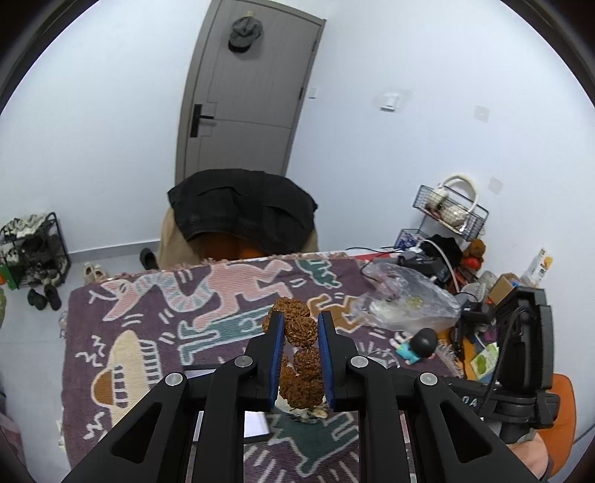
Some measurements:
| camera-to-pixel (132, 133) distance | 101 cm |
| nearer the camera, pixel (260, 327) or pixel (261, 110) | Pixel (260, 327) |
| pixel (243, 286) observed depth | 50 cm |
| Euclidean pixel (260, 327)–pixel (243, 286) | 12 cm |
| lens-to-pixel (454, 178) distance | 70 cm |
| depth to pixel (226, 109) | 125 cm |
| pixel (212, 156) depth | 142 cm |
